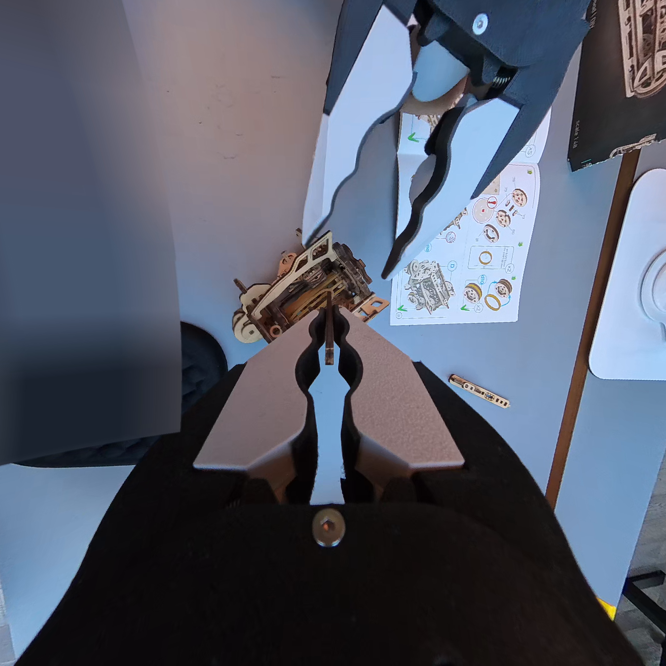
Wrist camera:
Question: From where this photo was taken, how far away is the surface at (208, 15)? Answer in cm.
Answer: 20.3cm

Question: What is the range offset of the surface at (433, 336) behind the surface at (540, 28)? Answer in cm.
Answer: 17.3cm

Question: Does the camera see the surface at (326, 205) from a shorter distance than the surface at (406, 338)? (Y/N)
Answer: Y

